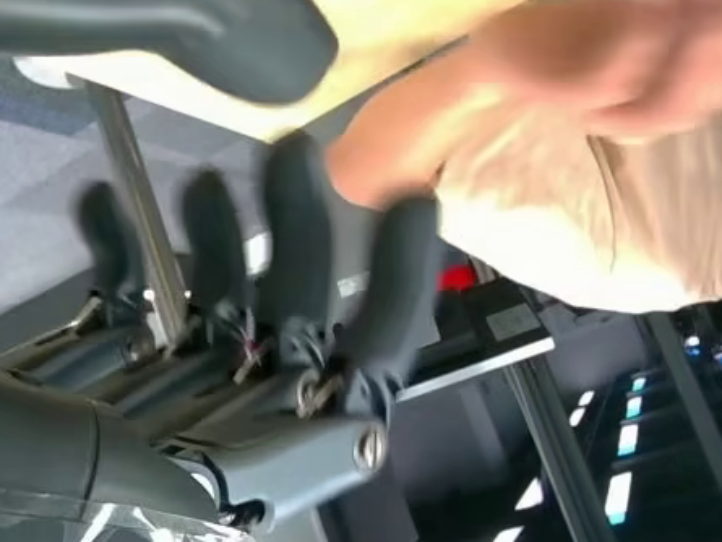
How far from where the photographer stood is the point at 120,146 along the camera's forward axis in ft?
4.96

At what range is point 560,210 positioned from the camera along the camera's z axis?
22.54 inches

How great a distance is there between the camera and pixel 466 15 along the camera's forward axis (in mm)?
580

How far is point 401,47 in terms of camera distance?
1.960 ft

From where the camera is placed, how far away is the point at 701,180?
622 mm

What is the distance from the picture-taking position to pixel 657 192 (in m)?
0.61

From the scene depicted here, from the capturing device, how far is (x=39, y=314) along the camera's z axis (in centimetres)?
324.1

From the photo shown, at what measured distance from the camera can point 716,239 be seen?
628mm

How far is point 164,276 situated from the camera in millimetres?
1466
